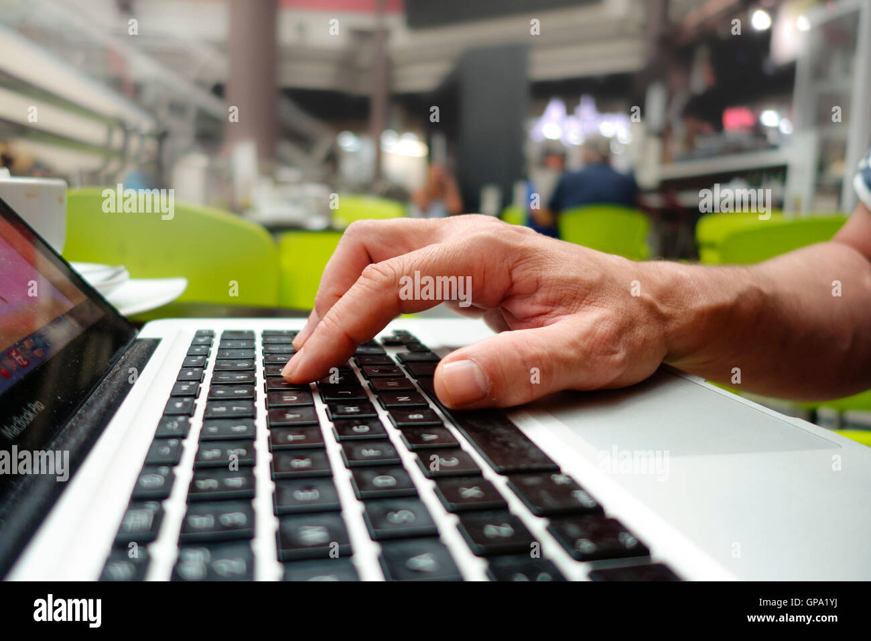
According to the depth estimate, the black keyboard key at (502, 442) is 7 inches from the camera.
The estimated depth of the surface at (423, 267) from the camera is 9 inches.
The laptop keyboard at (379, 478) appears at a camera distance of 6 inches.
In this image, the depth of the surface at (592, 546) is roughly 5 inches.
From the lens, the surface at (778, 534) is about 5 inches away.
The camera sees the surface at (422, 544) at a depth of 5 inches.
